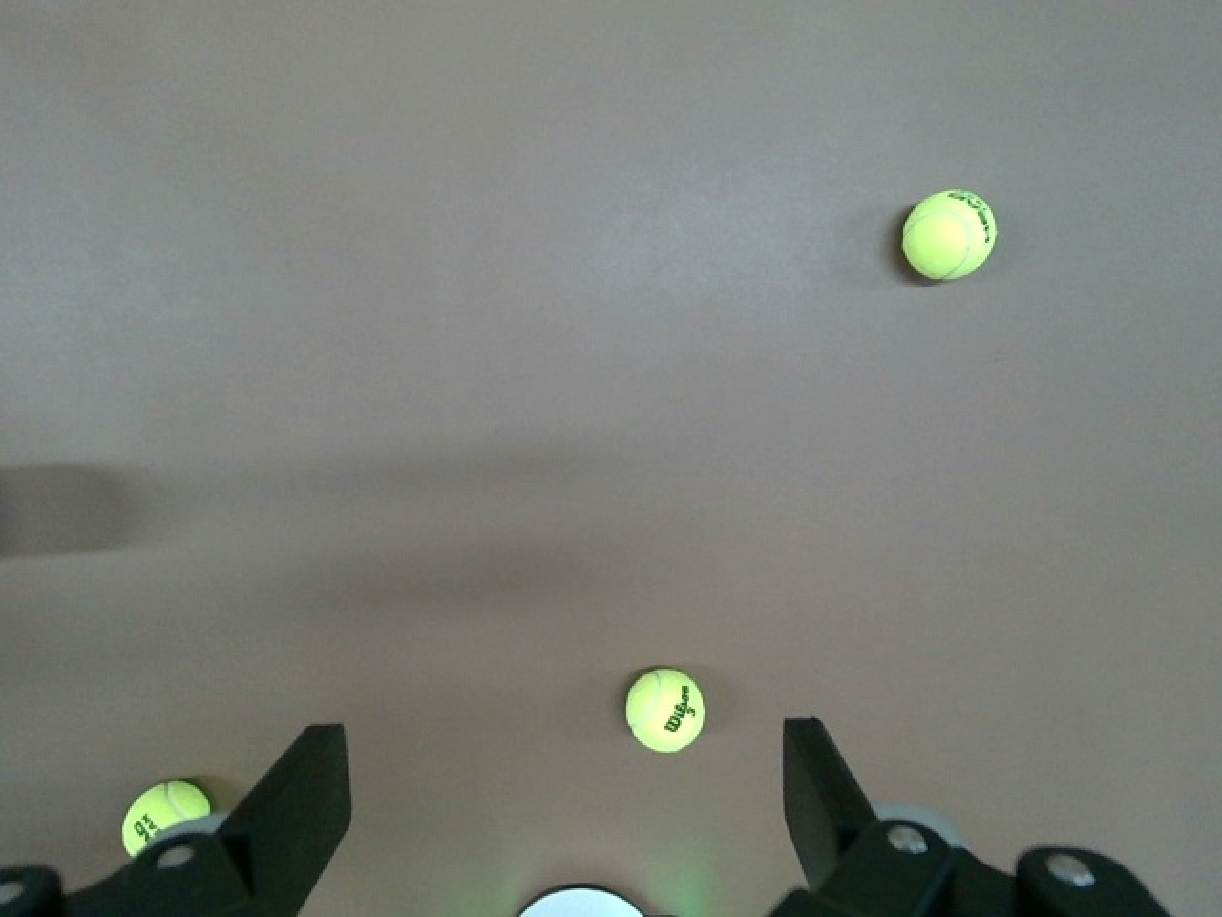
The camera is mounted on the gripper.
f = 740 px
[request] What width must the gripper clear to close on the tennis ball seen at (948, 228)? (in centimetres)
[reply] 6.5 centimetres
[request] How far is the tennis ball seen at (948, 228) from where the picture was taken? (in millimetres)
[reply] 548 millimetres
